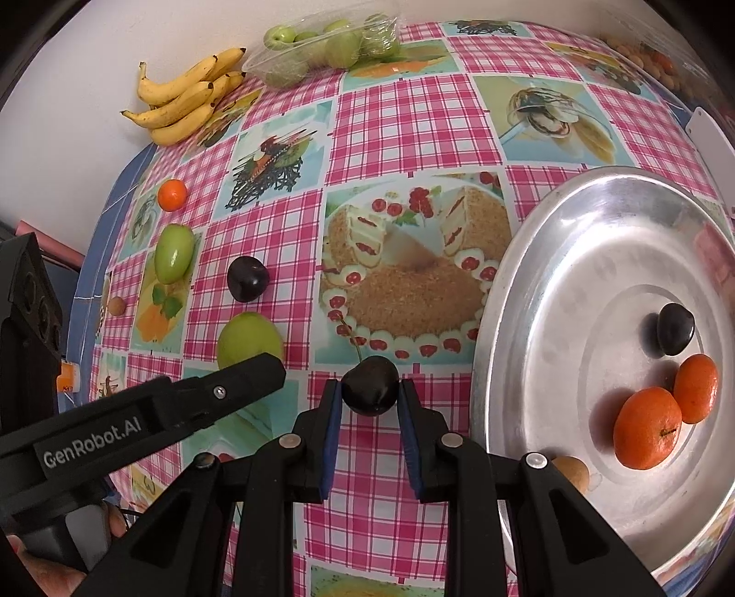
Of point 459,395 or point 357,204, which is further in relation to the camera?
point 357,204

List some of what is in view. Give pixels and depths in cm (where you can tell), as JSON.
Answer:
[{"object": "round metal tray", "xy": [542, 285], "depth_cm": 11.7}, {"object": "small brown fruit", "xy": [572, 473]}, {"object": "stem", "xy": [357, 348], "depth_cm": 15.1}]

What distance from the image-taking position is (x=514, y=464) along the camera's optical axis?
2.72 inches

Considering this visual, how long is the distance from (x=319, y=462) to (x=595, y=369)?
135mm

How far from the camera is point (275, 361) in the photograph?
0.127 meters

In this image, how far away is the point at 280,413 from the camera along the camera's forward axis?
156 mm

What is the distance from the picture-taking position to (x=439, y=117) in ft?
0.555

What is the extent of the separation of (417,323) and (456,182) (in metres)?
0.091

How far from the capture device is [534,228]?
4.02 inches

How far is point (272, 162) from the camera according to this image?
0.214m

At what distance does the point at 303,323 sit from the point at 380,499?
109 mm

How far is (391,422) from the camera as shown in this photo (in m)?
0.136

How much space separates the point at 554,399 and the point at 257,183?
0.862 ft

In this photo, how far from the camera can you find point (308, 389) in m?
0.155

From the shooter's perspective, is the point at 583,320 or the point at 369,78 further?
the point at 369,78

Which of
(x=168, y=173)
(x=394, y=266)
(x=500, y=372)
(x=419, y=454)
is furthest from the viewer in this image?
(x=168, y=173)

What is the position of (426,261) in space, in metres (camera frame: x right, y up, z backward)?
(0.033, 0.030, -0.149)

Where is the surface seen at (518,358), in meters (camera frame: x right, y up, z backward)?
(0.070, -0.020, -0.115)
